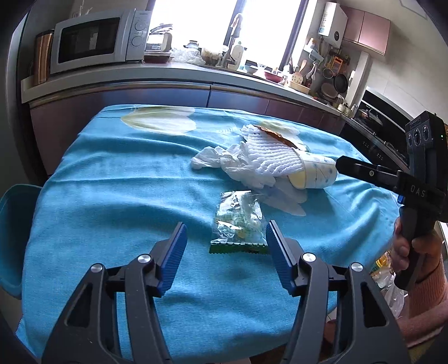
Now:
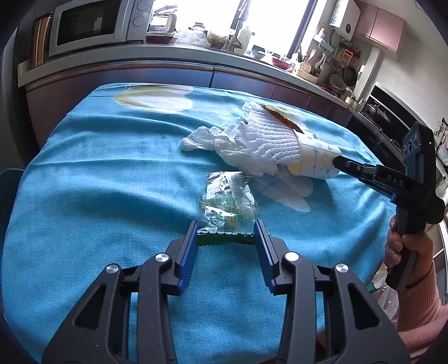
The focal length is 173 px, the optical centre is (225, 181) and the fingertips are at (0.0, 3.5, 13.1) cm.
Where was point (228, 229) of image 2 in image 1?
[237, 240]
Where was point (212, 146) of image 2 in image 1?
[218, 164]
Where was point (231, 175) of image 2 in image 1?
[241, 194]
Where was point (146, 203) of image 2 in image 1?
[168, 215]
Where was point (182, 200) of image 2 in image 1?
[197, 211]
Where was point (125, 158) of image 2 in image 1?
[143, 176]
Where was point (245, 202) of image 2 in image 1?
[253, 217]
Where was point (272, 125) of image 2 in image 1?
[269, 144]
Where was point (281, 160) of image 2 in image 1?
[282, 172]
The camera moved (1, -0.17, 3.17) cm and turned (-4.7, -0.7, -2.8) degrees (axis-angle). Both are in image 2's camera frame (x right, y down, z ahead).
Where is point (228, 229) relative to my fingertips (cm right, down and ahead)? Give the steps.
Match in image 1: (237, 240)
Lens distortion: small
With the camera's turn undone = (237, 240) rotated by (4.7, 0.7, 2.8) degrees = (236, 225)
Parallax in x = 236 - 228 = 8 px, too small to triangulate
Depth ~ 12.8 cm
Right of the camera = (x - centre x) * depth / focal length = (228 - 225) * 12.8 / 173 = 0.2 cm
Down from the camera = (y - centre y) * depth / focal length = (229 - 181) * 12.8 / 173 = 3.6 cm
From the fingertips = (right, down, depth) - fingertips = (0.2, 3.6, 12.8) - (0.0, 3.5, 13.1) = (0.2, 0.1, -0.3) cm
Between the fingers? yes
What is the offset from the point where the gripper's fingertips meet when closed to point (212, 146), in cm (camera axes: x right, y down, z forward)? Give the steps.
Match in image 1: (218, 164)
Lens distortion: small
With the camera's turn undone = (218, 164) rotated by (4.7, 0.7, 2.8) degrees = (221, 149)
Parallax in x = 221 - 212 = 9 px, too small to triangulate
Depth ~ 19.8 cm
Right of the camera = (x - centre x) * depth / focal length = (212 - 225) * 19.8 / 173 = -1.5 cm
Down from the camera = (y - centre y) * depth / focal length = (146 - 181) * 19.8 / 173 = -4.0 cm
From the fingertips = (right, down, depth) - fingertips = (-1.5, -4.0, 19.8) - (0.0, 3.5, 13.1) = (-1.5, -7.5, 6.7) cm
Between the fingers? no
